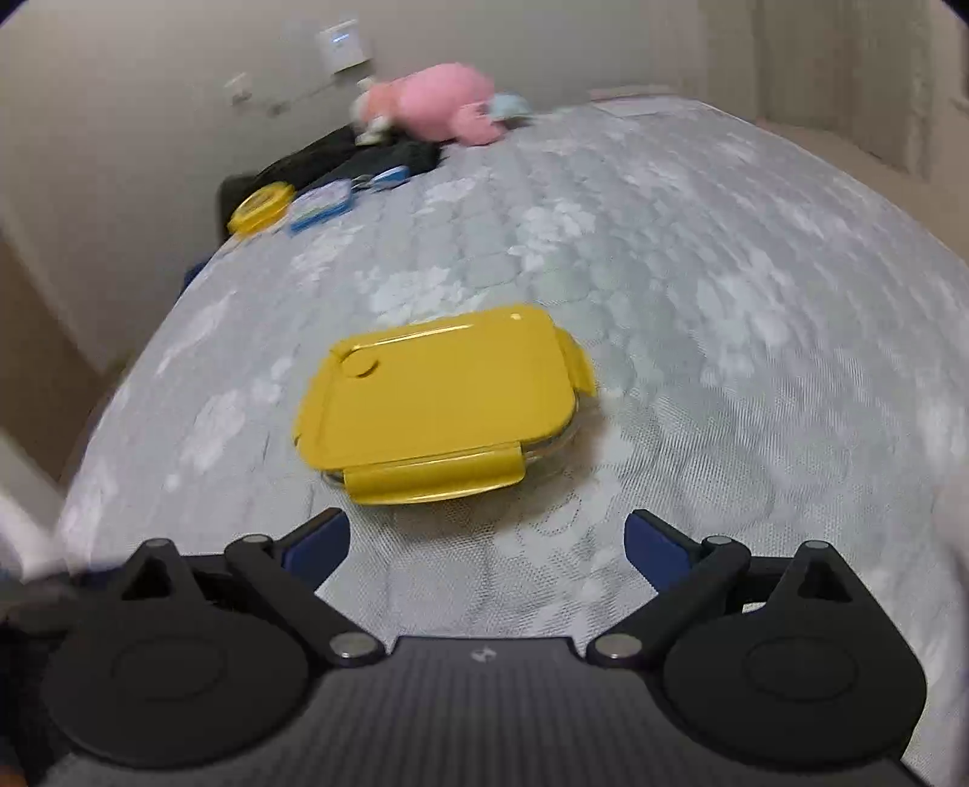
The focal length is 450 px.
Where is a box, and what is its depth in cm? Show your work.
Pixel: (436, 405)
Edges: (293, 440), (595, 378)
Size in the image = √((595 - 293)² + (440 - 378)²) = 308 px
Actual size ≈ 23.2 cm
Depth = focal length × actual size / size in the image = 450 × 23.2 / 308 = 33.9 cm
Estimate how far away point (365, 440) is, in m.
0.304
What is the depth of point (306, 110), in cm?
121.1
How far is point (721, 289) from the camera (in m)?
0.440
